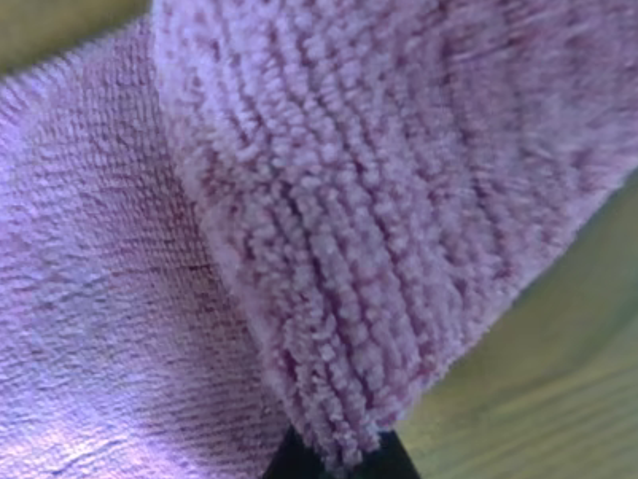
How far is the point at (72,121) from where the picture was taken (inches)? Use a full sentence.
From where the picture was taken, the point at (72,121) is about 4.2 inches away.
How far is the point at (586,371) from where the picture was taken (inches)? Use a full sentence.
From where the picture was taken, the point at (586,371) is about 4.6 inches away.
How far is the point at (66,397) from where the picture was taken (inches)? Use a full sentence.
From where the picture was taken, the point at (66,397) is about 4.4 inches away.
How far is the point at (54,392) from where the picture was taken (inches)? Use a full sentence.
From where the picture was taken, the point at (54,392) is about 4.4 inches away.
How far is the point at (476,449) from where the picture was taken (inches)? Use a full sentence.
From where the picture was taken, the point at (476,449) is about 4.6 inches away.
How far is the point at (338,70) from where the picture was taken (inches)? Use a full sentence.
From where the picture was taken, the point at (338,70) is about 4.0 inches away.
